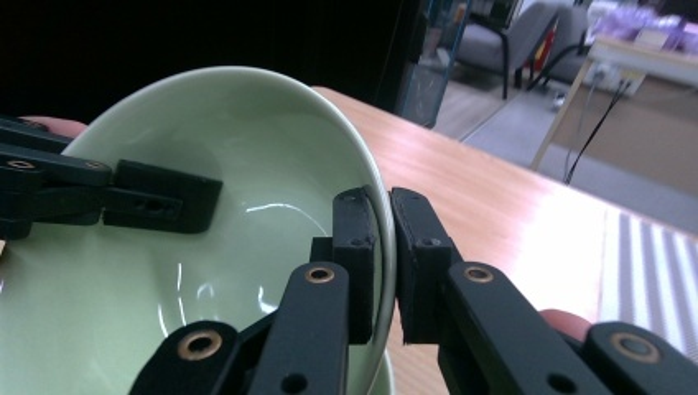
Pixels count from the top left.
Input: Which lies at the greater depth: the surface at (646, 124) or the surface at (55, 48)?
Output: The surface at (646, 124)
Input: what depth is the surface at (117, 369) at
[m]
Output: 0.12 m
Input: What's the depth of the surface at (384, 74) in this frame? [m]
Output: 1.41 m
Input: Range to the surface at (427, 282)? [m]
Output: 0.07 m
Input: Measure the straight-line distance from the surface at (384, 74) to the surface at (117, 369). [m]
Output: 1.42 m
Input: How far into the scene is the surface at (621, 25), counting from the camera? [m]
Output: 1.32 m
Input: What's the distance to the surface at (585, 144) from the camera position? [m]
Output: 1.36 m
